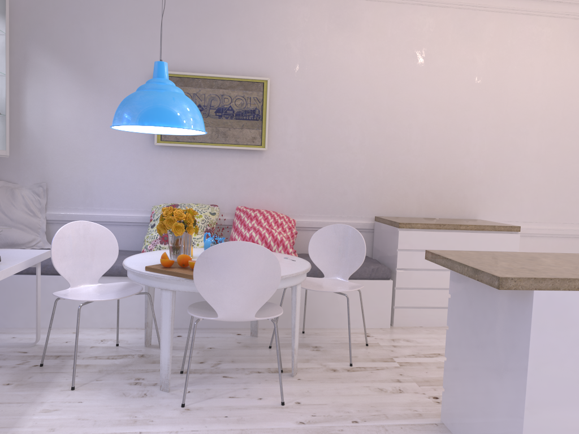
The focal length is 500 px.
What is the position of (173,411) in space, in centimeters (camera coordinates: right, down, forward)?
(-57, 95, 245)

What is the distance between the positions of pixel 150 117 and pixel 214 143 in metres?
1.61

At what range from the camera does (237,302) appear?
8.12ft

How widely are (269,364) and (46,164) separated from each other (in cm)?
264

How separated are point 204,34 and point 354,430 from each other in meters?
3.43

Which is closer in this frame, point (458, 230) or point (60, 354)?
point (60, 354)

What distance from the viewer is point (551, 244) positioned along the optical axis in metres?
4.92

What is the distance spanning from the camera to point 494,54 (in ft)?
15.4

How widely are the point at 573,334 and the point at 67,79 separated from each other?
4097mm

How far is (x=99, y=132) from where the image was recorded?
4296mm

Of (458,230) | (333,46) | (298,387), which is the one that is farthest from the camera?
(333,46)

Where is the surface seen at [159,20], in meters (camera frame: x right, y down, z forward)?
(-1.11, -1.68, 4.29)

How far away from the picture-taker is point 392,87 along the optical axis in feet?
15.1

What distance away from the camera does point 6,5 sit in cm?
396

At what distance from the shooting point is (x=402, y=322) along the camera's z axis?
4.05 metres

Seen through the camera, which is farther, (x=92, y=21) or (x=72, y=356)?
(x=92, y=21)

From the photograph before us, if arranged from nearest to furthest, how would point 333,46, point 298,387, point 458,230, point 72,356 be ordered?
point 298,387
point 72,356
point 458,230
point 333,46

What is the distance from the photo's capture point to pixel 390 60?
15.0ft

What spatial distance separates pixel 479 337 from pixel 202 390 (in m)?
1.46

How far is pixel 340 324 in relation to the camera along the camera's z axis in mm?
3934

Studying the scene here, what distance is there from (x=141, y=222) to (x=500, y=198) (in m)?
3.36

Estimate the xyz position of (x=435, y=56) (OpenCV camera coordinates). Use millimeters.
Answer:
(1342, -1478, 4622)

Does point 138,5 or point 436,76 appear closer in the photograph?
point 138,5
